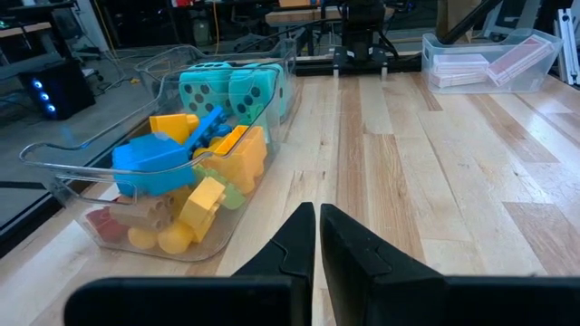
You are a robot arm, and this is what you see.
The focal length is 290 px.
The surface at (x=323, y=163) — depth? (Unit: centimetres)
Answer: 38.6 cm, roughly.
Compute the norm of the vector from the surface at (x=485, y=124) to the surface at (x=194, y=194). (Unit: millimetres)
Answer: ~421 mm
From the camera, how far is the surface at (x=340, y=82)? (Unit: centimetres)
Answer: That's 64.4 cm.
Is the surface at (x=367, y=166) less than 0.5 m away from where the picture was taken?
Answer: Yes.
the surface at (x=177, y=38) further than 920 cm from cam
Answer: No.
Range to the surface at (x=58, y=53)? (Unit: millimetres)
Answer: About 3318 mm from the camera.
